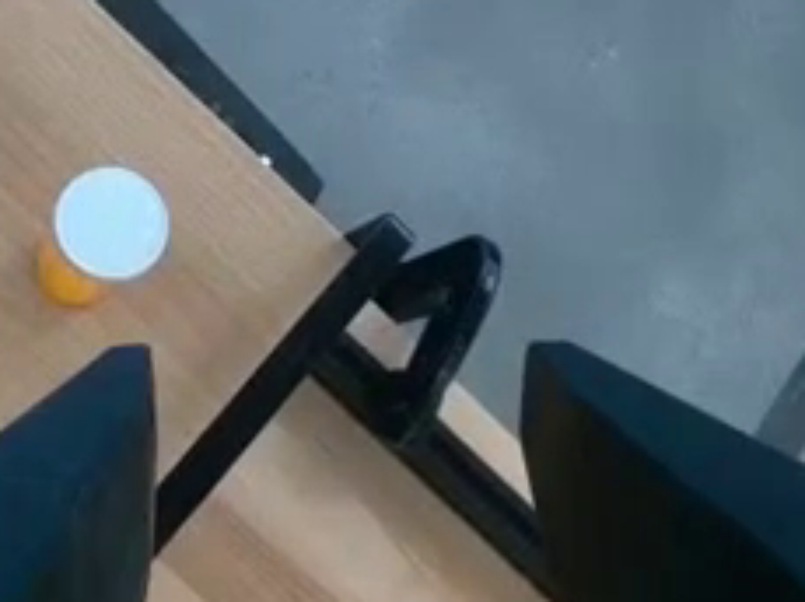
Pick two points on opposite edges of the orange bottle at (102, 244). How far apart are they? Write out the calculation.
Physical span ~ 2.6 cm
Opposite edges: (68, 184), (123, 281)
Span in pixels = sqrt((123 - 68)**2 + (281 - 184)**2) = 112 px
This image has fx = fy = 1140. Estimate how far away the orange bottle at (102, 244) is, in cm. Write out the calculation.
Distance from the camera = focal length * physical span / span in pixels = 1140 * 2.6 / 112 = 26.5 cm
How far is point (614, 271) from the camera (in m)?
1.531
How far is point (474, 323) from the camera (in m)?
0.464
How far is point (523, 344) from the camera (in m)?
1.459
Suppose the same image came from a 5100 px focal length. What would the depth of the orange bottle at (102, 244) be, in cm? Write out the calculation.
Distance from the camera = focal length * physical span / span in pixels = 5100 * 2.6 / 112 = 118.4 cm
